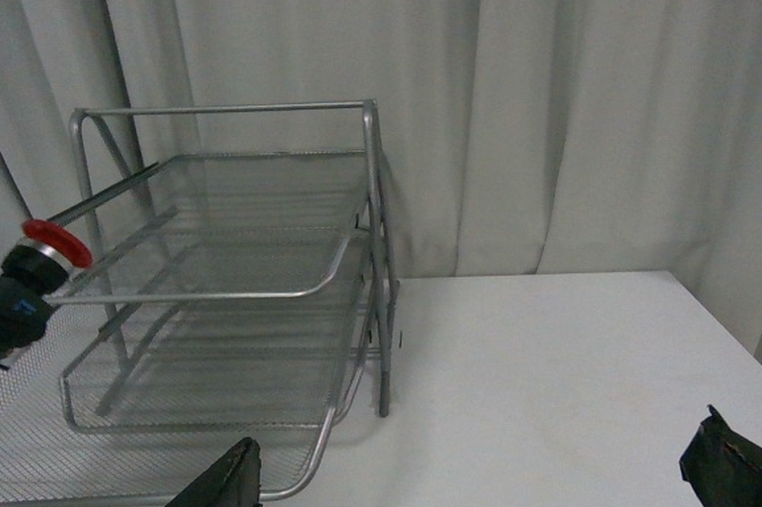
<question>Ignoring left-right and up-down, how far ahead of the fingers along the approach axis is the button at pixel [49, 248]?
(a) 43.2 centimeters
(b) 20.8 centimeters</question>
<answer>(b) 20.8 centimeters</answer>
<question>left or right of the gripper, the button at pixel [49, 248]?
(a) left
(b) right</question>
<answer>(a) left</answer>
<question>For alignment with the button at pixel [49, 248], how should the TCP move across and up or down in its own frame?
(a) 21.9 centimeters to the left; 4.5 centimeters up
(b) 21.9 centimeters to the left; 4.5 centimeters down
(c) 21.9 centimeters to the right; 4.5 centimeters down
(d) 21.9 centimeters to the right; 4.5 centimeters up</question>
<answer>(b) 21.9 centimeters to the left; 4.5 centimeters down</answer>
